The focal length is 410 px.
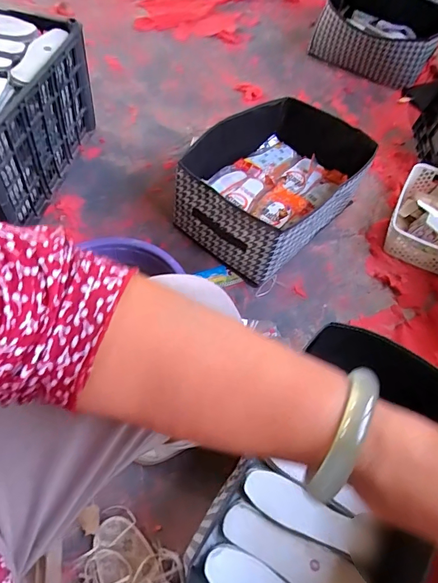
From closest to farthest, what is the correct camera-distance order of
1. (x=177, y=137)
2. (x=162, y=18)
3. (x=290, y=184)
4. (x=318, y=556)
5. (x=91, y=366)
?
1. (x=91, y=366)
2. (x=318, y=556)
3. (x=290, y=184)
4. (x=177, y=137)
5. (x=162, y=18)

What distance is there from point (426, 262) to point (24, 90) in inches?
39.12

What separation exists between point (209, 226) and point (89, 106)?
53.8cm

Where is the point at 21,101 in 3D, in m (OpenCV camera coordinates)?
(-0.406, -0.391, 0.844)

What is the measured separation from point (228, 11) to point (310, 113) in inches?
35.99

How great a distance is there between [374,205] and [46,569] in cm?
108.9

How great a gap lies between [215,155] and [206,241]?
208mm

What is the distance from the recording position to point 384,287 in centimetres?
99.6

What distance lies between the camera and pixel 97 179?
1082 mm

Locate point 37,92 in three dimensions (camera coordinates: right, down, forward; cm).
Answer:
(-39.0, -43.0, 88.4)

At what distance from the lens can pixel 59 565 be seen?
23.46 inches

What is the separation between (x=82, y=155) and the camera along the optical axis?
114.4 centimetres

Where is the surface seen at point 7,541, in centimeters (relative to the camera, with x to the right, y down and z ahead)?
(-16.5, 19.6, 32.1)

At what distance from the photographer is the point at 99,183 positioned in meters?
1.083

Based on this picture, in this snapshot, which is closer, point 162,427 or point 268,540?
point 162,427

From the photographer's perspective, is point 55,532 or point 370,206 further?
point 370,206

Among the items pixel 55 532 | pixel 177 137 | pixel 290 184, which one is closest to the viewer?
pixel 55 532

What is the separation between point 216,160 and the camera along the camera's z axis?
993 mm

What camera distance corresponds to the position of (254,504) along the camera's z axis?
2.246 feet

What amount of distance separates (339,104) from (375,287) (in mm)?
769

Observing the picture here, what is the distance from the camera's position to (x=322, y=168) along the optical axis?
1.126 m

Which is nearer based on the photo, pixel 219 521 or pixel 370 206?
pixel 219 521

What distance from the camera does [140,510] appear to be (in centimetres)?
67.6
